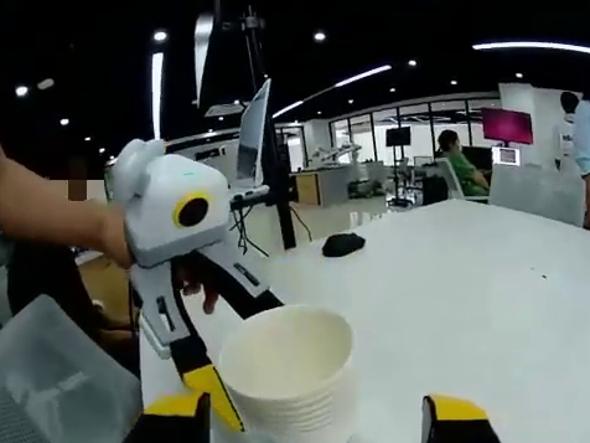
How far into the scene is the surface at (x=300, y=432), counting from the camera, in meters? Close to 0.095 meters.
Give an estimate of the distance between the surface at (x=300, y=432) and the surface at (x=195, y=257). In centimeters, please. Approximately 15.3 centimeters.
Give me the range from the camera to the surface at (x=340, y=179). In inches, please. About 200.3 inches.
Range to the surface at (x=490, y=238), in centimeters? About 50.8 centimeters.
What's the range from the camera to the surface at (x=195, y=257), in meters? Depth: 0.201 meters.
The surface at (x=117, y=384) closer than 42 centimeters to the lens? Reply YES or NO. YES
